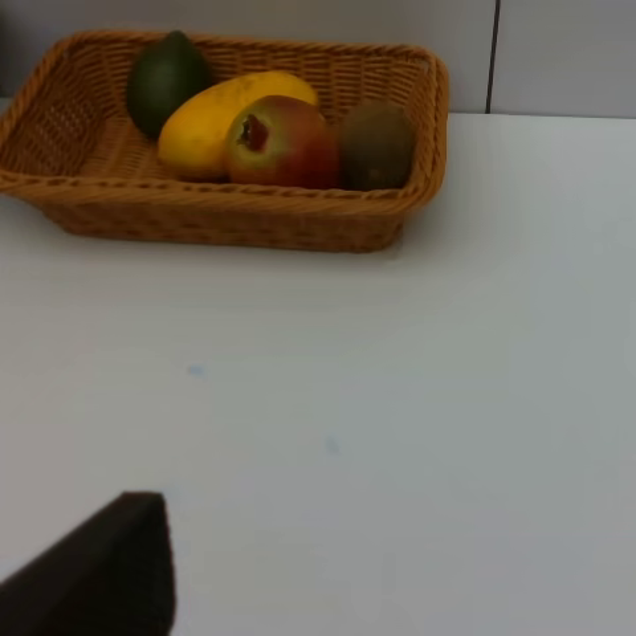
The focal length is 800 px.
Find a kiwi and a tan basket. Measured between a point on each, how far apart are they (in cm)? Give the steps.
Kiwi: pixel (375, 135), depth ≈ 55.2 cm
Tan basket: pixel (74, 158), depth ≈ 60.5 cm
Gap in the image plane ≈ 22.8 cm
Depth gap = 60.5 - 55.2 = 5.3 cm
Total distance = √(gap in the image plane² + depth gap²) = √(22.8² + 5.3²) = 23.4 cm
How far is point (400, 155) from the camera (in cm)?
55.7
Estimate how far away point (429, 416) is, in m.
0.463
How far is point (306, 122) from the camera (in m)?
0.524
